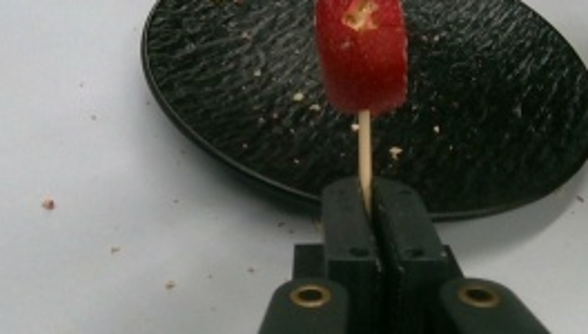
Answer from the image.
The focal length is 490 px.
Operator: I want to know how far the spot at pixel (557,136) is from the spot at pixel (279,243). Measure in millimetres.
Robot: roughly 126 mm
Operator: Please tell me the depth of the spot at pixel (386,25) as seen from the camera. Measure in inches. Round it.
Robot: roughly 3 in
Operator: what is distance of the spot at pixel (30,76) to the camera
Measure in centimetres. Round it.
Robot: roughly 22 cm
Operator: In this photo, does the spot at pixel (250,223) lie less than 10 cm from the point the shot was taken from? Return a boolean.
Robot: false
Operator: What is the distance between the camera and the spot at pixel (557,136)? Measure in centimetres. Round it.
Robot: roughly 20 cm
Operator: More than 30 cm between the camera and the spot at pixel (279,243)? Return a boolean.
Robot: false
